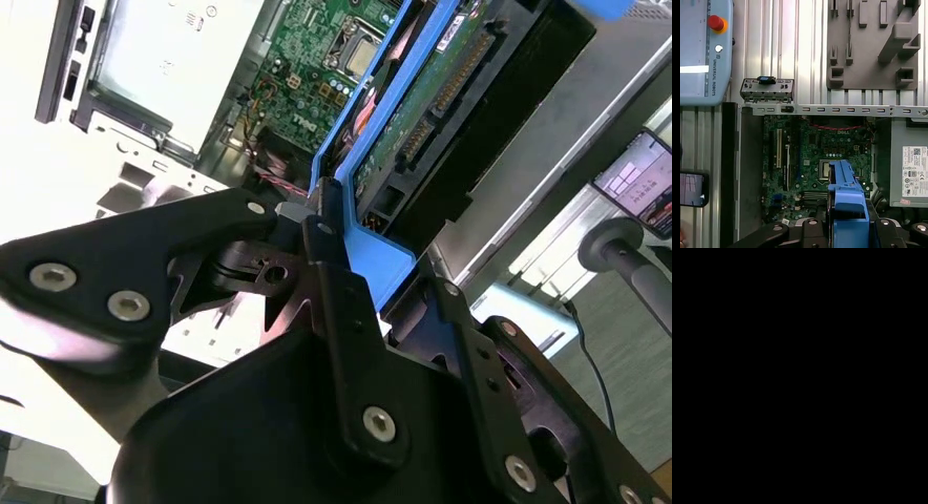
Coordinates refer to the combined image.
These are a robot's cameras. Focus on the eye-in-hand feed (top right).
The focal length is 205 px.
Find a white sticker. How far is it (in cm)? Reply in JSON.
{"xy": [915, 165], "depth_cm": 31.2}
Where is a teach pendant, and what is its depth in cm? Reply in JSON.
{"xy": [698, 52], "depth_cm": 45.1}
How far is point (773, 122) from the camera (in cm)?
46.1
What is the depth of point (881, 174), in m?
0.387
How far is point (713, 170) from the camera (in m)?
0.485
